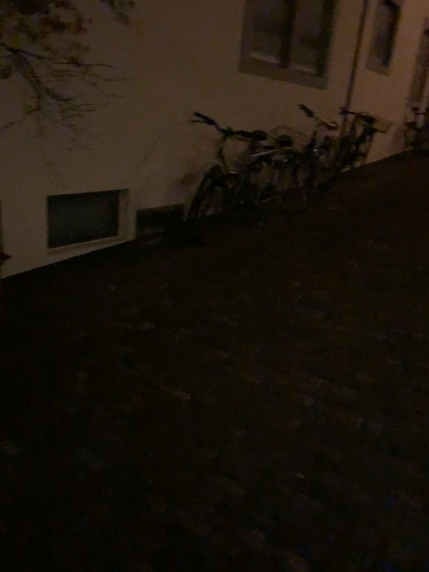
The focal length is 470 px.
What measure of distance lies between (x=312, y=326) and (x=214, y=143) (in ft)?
7.81

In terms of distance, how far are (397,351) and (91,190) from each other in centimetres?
242

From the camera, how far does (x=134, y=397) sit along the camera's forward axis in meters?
2.27

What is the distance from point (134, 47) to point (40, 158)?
1.09 meters

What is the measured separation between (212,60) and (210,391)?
3220 millimetres

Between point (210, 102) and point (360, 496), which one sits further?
point (210, 102)

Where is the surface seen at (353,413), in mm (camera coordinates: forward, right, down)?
(2170, 638, 612)

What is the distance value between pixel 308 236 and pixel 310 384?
99.7 inches

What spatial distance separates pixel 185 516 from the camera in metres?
1.64

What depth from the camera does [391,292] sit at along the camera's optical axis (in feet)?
11.4

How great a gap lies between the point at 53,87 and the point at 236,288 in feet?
5.84

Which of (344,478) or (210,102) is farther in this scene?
(210,102)

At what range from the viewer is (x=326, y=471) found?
184 centimetres

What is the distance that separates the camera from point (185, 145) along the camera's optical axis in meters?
4.31

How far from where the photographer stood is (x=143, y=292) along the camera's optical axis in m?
3.35

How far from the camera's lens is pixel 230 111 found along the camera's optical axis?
181 inches

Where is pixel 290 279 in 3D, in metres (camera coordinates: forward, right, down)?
(3.66, 0.59, 0.00)

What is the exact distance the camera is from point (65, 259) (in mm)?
3637

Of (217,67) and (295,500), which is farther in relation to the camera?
(217,67)

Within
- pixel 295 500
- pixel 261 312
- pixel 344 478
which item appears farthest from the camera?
pixel 261 312

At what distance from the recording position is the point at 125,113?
11.9 ft

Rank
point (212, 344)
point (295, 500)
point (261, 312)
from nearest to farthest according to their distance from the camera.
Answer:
point (295, 500) < point (212, 344) < point (261, 312)

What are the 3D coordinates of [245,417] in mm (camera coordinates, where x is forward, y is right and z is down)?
(2135, 145, 622)
